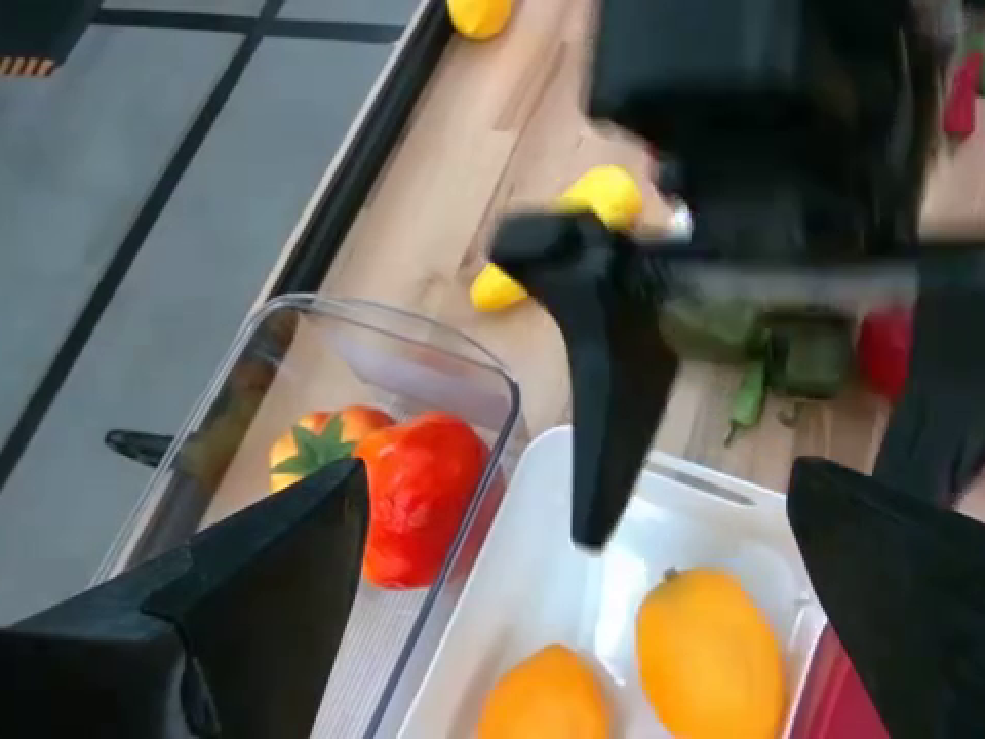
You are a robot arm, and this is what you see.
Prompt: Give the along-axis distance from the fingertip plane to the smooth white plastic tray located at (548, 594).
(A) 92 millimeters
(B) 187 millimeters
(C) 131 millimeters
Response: (B) 187 millimeters

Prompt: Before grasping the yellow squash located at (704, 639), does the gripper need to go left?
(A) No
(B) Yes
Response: (A) No

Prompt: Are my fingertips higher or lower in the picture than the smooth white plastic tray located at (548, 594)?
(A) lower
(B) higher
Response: (B) higher

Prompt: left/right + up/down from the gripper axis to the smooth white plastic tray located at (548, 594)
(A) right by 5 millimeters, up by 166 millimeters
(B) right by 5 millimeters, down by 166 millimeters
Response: (B) right by 5 millimeters, down by 166 millimeters

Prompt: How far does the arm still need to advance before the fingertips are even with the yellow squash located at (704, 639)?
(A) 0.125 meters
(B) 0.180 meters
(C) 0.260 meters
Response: (A) 0.125 meters

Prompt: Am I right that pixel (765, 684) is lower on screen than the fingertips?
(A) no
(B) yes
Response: (B) yes

